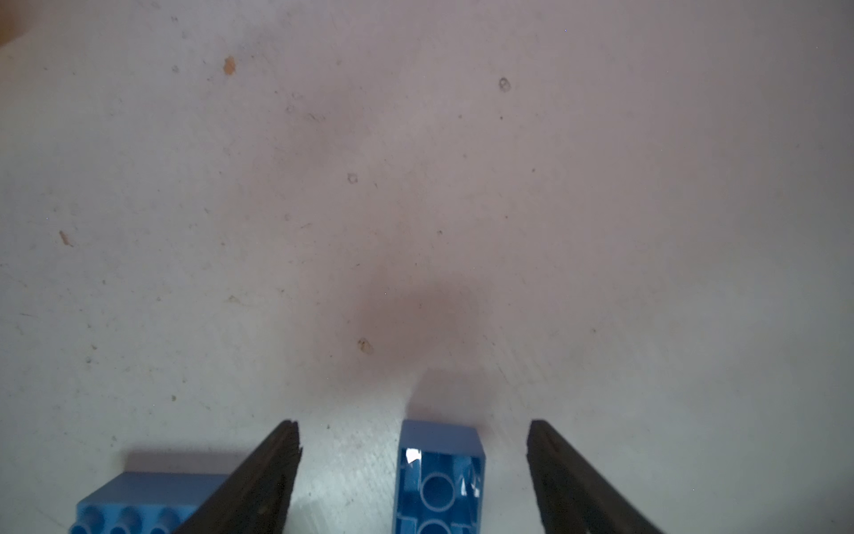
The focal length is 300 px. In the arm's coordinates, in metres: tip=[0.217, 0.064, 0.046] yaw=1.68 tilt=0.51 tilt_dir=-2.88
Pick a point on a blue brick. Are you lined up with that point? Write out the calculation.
Blue brick: at (440, 451)
Spot straight below the gripper: (415, 391)
Gap right in the picture: about 0.011 m
Gap up in the picture: about -0.012 m
Picture right, in the arm's axes = (cos(yaw), sin(yaw)) = (cos(1.68), sin(1.68)) = (-0.109, 0.994)
Picture up, in the arm's axes = (-sin(yaw), cos(yaw)) = (-0.994, -0.109)
Move = gap right * picture right + gap up * picture up = 0.011 * (-0.109, 0.994) + (-0.012) * (-0.994, -0.109) = (0.011, 0.012) m
Target = tip + move = (0.217, 0.064) + (0.011, 0.012) = (0.228, 0.076) m
Distance to move = sqrt(0.011^2 + 0.012^2) = 0.016 m
Lined up (within 0.02 m)? 0.016 < 0.02, so yes
